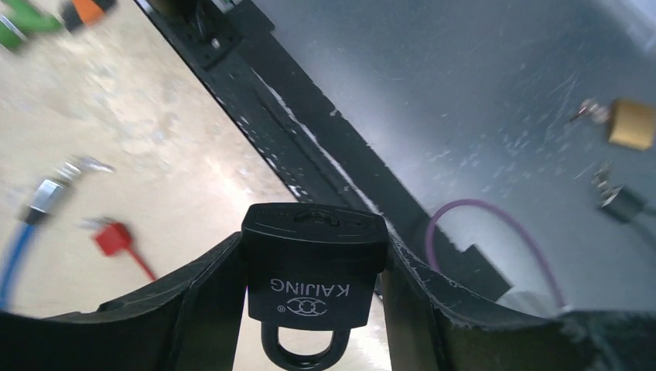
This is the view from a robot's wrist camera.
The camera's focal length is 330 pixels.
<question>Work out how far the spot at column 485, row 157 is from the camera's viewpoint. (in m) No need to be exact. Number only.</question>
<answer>0.41</answer>
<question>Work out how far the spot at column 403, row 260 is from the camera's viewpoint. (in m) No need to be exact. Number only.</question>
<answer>0.11</answer>
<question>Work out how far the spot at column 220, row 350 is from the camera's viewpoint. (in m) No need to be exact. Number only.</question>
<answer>0.10</answer>
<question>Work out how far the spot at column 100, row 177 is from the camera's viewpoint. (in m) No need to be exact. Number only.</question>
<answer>0.43</answer>
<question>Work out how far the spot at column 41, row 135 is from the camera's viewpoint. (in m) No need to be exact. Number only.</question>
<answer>0.44</answer>
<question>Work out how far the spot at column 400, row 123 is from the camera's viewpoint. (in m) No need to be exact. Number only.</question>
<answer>0.42</answer>
